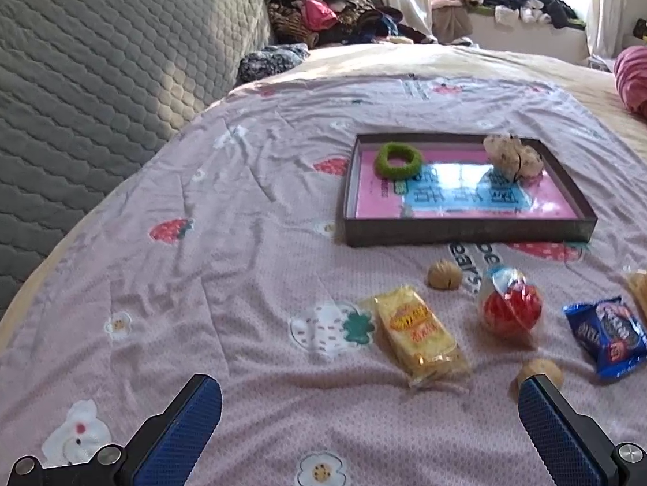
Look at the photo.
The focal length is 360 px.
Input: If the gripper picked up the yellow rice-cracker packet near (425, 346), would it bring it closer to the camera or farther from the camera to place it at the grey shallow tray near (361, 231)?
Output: farther
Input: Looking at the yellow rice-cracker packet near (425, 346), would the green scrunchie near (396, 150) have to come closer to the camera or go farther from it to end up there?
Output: closer
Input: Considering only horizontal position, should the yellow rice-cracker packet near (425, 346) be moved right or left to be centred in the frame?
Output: left
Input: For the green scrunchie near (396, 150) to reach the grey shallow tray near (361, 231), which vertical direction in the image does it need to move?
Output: down
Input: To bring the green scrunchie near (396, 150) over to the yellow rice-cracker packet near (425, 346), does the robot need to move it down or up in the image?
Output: down
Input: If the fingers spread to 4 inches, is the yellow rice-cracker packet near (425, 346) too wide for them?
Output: no
